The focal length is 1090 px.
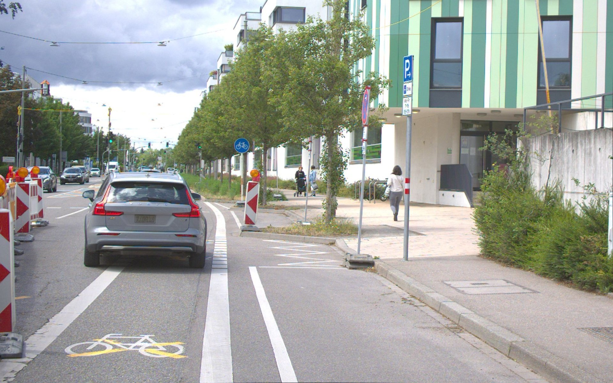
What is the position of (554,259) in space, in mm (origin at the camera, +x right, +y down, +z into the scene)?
(3305, 947, 14472)

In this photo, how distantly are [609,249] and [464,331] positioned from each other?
10.3 ft

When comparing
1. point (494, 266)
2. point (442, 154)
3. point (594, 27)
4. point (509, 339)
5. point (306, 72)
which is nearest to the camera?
point (509, 339)

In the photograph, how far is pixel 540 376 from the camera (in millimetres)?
8641

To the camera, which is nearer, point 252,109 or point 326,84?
point 326,84

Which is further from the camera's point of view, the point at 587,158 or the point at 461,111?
the point at 461,111

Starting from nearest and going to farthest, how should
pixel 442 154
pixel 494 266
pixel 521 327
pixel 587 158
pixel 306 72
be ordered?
pixel 521 327 < pixel 587 158 < pixel 494 266 < pixel 306 72 < pixel 442 154

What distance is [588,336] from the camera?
9847 mm

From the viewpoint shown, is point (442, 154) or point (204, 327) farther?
point (442, 154)

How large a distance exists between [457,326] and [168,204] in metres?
5.73

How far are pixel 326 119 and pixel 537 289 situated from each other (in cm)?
1242

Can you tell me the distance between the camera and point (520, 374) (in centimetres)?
878

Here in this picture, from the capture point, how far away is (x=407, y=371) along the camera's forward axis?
28.9ft

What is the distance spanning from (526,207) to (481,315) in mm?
5708

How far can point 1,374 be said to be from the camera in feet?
25.6

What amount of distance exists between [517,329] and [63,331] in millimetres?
4379

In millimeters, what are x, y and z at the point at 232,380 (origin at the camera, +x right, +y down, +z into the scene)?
(-546, 1456, 8299)

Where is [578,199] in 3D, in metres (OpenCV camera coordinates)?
(4.04, 0.18, 16.10)

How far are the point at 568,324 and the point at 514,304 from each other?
1.66m

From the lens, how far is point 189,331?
10.8m

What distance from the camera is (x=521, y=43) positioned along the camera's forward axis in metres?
38.5

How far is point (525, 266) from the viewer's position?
16375 mm

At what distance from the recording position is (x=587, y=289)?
13415 mm
